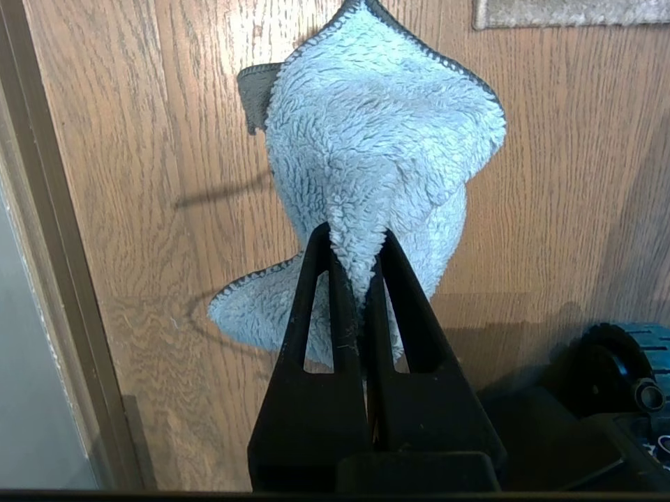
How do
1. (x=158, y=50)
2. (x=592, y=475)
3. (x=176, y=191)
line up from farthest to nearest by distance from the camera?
(x=176, y=191) > (x=158, y=50) > (x=592, y=475)

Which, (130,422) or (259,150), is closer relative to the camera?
(259,150)

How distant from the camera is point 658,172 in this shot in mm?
477

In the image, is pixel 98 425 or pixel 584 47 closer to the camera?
pixel 584 47

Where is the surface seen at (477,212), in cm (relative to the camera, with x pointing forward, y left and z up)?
(48.6, -14.8, 4.0)

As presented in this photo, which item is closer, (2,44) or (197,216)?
(2,44)

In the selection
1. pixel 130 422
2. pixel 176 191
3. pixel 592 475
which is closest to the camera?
pixel 592 475

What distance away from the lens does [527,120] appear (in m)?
0.450

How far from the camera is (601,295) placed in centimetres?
53.3

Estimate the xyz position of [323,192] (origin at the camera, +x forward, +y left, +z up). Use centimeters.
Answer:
(12.5, 0.3, 1.6)

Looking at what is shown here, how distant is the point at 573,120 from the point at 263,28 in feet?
1.002

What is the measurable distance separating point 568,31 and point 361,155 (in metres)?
0.398

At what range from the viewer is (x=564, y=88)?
1.440 ft

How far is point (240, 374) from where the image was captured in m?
0.558

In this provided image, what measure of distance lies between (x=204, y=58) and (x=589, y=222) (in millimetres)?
422

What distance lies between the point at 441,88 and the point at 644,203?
453mm

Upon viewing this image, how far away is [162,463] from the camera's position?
0.615m

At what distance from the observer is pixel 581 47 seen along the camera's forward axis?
1.395 feet

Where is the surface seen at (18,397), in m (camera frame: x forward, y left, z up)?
(0.398, 0.289, -0.134)

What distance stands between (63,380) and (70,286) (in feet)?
0.335

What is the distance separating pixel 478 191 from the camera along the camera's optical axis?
47.7 cm

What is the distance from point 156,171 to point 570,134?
1.344 ft

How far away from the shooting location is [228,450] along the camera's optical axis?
609 mm
